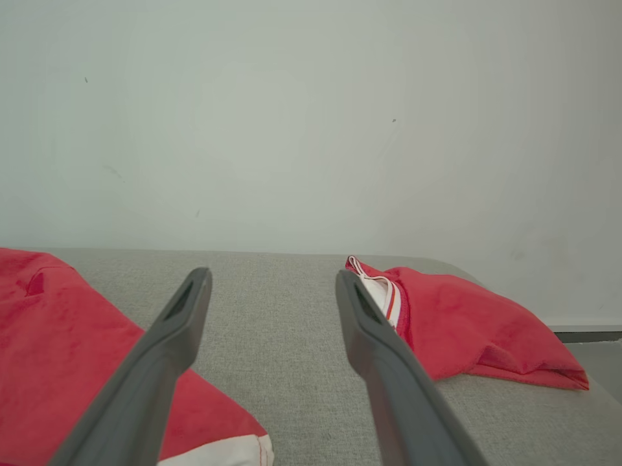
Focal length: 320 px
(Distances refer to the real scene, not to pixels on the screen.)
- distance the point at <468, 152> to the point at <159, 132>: 59.9cm.
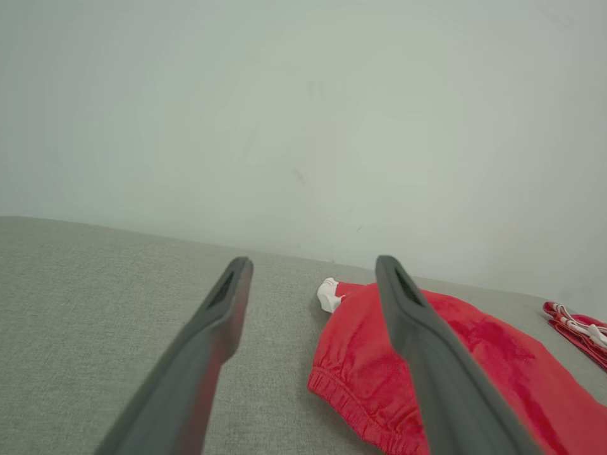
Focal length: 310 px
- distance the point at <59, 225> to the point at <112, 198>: 19.6cm.
